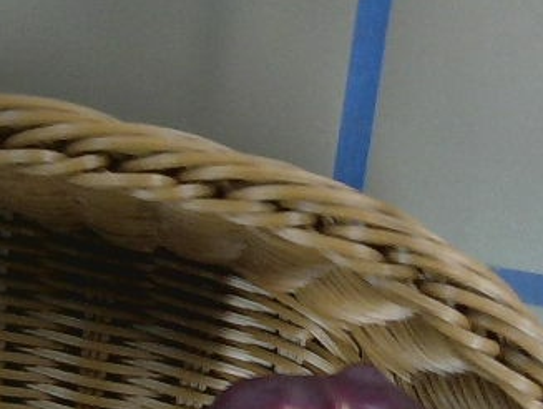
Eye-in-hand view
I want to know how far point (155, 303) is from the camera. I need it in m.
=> About 0.231 m
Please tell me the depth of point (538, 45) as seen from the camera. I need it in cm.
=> About 23.6 cm
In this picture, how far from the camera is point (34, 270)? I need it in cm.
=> About 23.1 cm
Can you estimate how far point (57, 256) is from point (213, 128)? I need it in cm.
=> About 6.2 cm
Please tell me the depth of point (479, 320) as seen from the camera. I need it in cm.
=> About 17.7 cm
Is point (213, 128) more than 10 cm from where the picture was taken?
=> Yes
